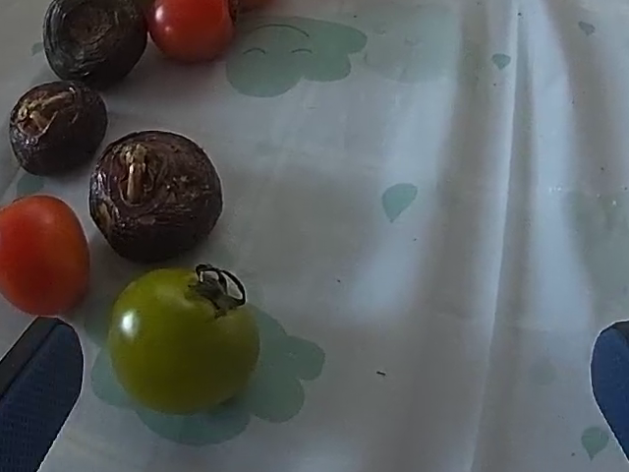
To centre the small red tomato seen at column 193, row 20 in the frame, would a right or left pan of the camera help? Left.
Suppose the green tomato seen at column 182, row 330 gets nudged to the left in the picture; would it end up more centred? No.
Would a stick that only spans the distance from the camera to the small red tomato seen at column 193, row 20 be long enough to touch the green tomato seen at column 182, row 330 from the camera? Yes.
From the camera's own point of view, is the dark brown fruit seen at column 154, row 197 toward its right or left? Left.
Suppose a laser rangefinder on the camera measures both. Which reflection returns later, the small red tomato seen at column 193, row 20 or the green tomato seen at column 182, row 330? The small red tomato.
